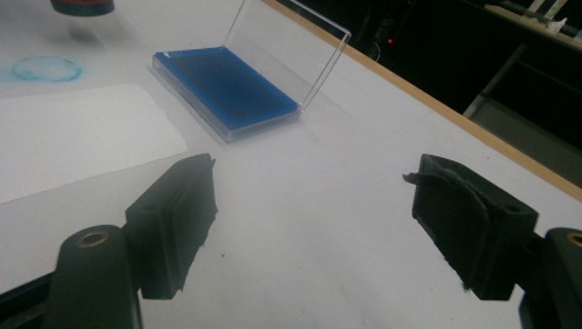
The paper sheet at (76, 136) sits 21.7 centimetres from the camera.
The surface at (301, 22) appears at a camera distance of 30.2 centimetres.
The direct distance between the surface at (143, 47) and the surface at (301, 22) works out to 18.0 centimetres.
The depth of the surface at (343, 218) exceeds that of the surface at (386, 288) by 3.5 centimetres.
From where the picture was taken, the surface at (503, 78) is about 143.3 centimetres away.
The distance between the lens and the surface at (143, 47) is 33.4 centimetres.
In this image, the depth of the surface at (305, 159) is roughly 26.8 centimetres.
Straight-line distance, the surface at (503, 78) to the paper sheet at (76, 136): 174.9 centimetres.
